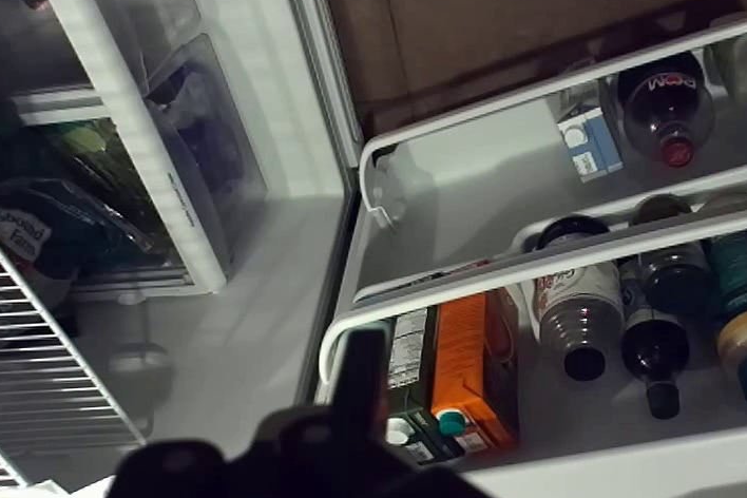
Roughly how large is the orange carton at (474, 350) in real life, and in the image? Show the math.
Real span ~ 16.8 cm
Edges: (474, 295), (474, 451)
Span in the image = 451 - 295 = 156 px
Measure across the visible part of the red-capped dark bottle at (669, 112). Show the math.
Real span ~ 11.2 cm
Edges: (622, 127), (711, 100)
Span in the image = sqrt((711 - 622)**2 + (127 - 100)**2) = 93 px
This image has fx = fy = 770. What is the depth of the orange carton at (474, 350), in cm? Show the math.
Distance = focal length * real span / span in the image = 770 * 16.8 / 156 = 82.9 cm
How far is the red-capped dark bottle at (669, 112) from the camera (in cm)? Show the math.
Distance = focal length * real span / span in the image = 770 * 11.2 / 93 = 92.7 cm
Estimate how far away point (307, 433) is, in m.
0.115
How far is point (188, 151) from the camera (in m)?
1.114
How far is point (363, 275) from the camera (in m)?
1.079
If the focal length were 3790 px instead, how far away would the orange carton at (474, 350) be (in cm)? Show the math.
Distance = focal length * real span / span in the image = 3790 * 16.8 / 156 = 408.2 cm
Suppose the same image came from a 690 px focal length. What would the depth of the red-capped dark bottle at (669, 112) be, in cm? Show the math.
Distance = focal length * real span / span in the image = 690 * 11.2 / 93 = 83.1 cm
